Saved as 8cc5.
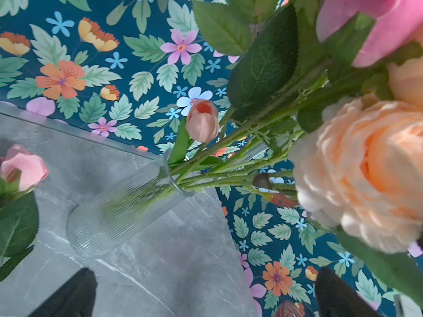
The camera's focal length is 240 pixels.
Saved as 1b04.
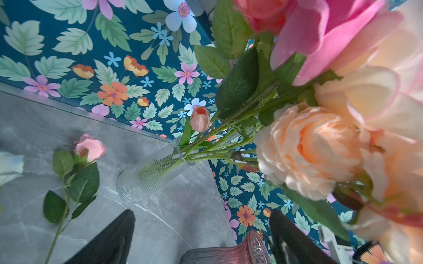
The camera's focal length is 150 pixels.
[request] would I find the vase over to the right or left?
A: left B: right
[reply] A
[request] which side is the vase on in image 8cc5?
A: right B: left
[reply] B
